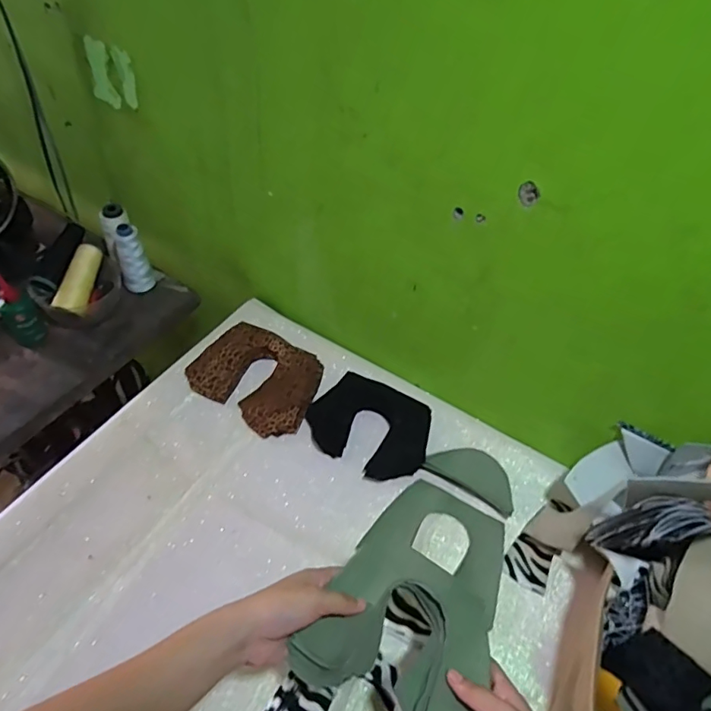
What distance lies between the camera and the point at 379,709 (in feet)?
1.61

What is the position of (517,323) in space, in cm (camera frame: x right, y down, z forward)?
(18.4, -3.6, 58.6)

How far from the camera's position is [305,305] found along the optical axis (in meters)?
0.78

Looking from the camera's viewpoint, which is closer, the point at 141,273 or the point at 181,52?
the point at 181,52

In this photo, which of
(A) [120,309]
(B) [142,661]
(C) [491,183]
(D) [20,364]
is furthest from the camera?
(A) [120,309]

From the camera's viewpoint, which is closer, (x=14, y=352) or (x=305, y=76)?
(x=305, y=76)

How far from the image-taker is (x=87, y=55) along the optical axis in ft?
2.28

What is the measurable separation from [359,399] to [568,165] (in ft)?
1.25

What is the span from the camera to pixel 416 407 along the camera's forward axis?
0.70 m

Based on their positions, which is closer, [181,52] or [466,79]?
[466,79]

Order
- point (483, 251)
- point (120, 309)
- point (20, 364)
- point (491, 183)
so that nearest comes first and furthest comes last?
point (491, 183), point (483, 251), point (20, 364), point (120, 309)

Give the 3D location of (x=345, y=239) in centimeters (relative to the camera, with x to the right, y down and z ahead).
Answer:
(-1.3, -14.6, 64.9)

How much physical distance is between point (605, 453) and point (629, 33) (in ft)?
1.42

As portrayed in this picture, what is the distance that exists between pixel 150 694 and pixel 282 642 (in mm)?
110

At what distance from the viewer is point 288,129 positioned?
23.35 inches

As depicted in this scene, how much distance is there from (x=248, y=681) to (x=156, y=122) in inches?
27.58

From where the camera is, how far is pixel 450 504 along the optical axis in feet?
2.10

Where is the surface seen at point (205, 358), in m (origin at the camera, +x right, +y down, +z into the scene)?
(-0.211, 0.005, 0.724)

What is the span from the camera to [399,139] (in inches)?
20.77

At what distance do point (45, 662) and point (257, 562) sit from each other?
0.715 ft

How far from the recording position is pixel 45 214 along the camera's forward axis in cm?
92.4

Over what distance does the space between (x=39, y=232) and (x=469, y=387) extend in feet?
2.52

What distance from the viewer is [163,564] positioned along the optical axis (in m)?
0.57
